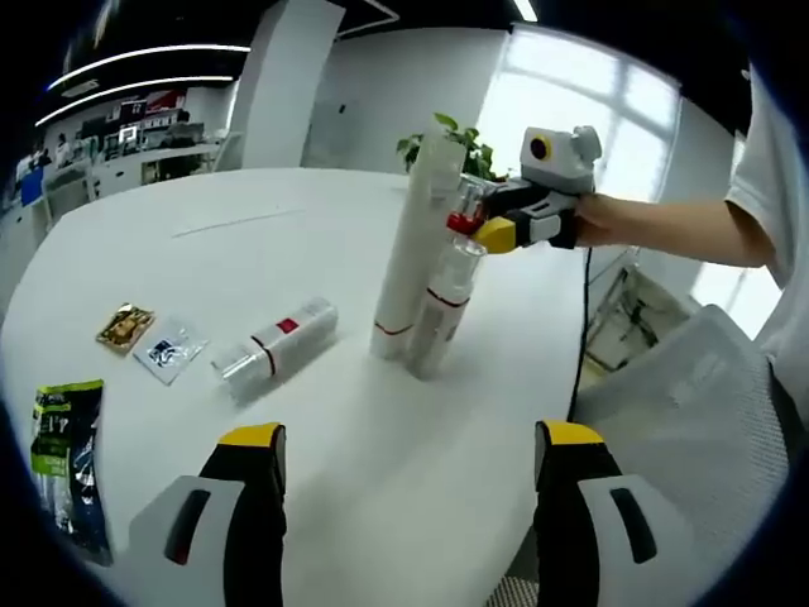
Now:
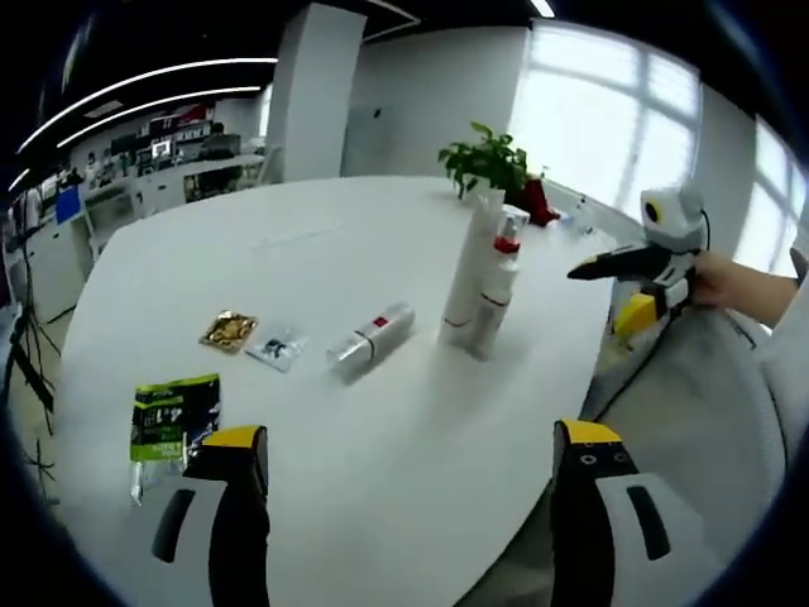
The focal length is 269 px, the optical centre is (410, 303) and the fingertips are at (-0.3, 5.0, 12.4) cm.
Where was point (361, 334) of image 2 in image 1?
[258, 341]
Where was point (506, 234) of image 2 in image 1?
[465, 210]
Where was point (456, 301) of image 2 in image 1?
[392, 299]
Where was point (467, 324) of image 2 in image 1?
[406, 331]
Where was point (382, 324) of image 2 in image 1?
[289, 329]
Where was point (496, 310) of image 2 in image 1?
[447, 313]
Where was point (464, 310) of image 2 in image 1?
[403, 311]
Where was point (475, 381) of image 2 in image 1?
[416, 407]
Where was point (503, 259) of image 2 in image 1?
[460, 241]
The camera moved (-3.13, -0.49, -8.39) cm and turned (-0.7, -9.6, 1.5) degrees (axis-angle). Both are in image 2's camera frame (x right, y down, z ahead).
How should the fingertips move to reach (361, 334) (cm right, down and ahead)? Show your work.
In image 1: (258, 341)
Lens distortion: too large to triangulate
Depth ~ 27.8 cm
Right of the camera = (x - centre x) * depth / focal length = (361 - 410) * 27.8 / 269 = -5.1 cm
Down from the camera = (y - centre y) * depth / focal length = (334 - 303) * 27.8 / 269 = 3.2 cm
Offset = (right, down, depth) - fingertips = (-5.1, 3.2, 27.8) - (-0.3, 5.0, 12.4) = (-4.8, -1.8, 15.4) cm
Between the fingers? no
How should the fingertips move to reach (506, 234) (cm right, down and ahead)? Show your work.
In image 1: (465, 210)
Lens distortion: small
With the camera's turn undone = (465, 210) rotated by (0.7, 9.6, -1.5) degrees = (512, 199)
Parallax in y = 199 - 234 = -35 px
Pixels from centre = 199 - 303 = -104 px
Depth = (focal length * move down - pixels from centre * move ahead) / parallax = (269 * (-0.49) - (-104) * (-8.39)) / (-35) = (-131.81 - 872.56) / (-35) = -1004.37 / (-35) = 28.7 cm
Right of the camera ~ 11.0 cm
Down from the camera ~ -7.8 cm
Offset = (right, down, depth) - fingertips = (11.0, -7.8, 28.7) - (-0.3, 5.0, 12.4) = (11.3, -12.8, 16.3) cm
Between the fingers? no
